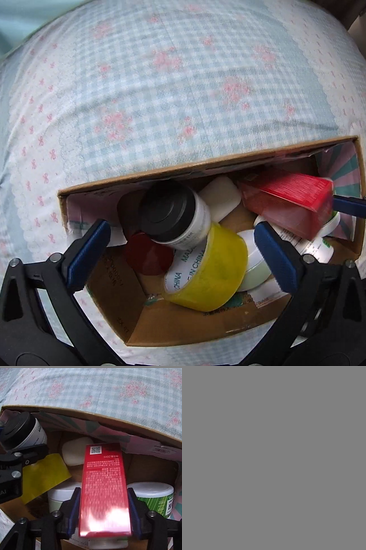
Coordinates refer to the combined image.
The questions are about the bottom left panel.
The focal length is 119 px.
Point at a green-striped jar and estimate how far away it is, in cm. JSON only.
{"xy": [154, 497], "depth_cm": 11.5}
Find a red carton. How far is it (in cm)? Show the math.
Position in the image: (104, 490)
Endpoints: (81, 491), (127, 490)
Size in the image = sqrt((127 - 81)**2 + (491 - 490)**2) = 46 px
Actual size ~ 3.7 cm
Distance = focal length * actual size / size in the image = 119 * 3.7 / 46 = 9.6 cm
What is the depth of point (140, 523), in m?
0.067
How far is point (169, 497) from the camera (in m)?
0.117
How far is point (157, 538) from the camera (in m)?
0.051
